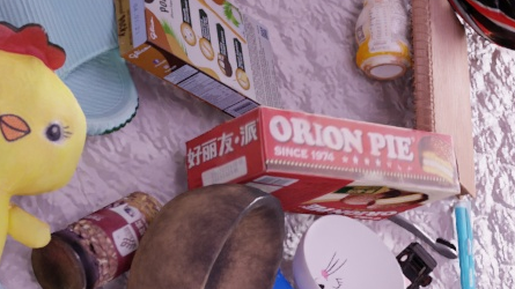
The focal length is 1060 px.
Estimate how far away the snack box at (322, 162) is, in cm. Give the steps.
Edges: (184, 144), (462, 188)
Actual span ≈ 25.5 cm
Apparent span = √((462 - 184)² + (188 - 144)²) = 281 px
Distance from the camera = focal length · actual span / apparent span = 1060 · 25.5 / 281 = 96.2 cm
